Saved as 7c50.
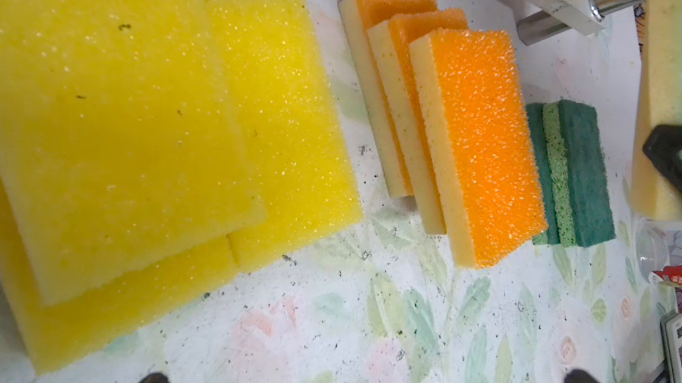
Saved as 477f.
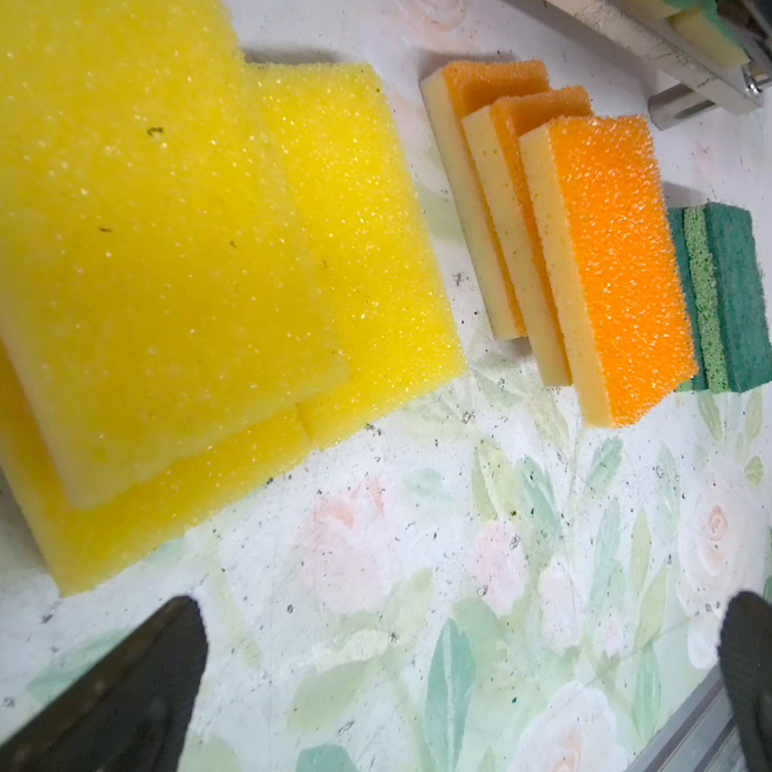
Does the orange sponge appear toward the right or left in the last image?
right
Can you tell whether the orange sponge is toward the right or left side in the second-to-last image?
right
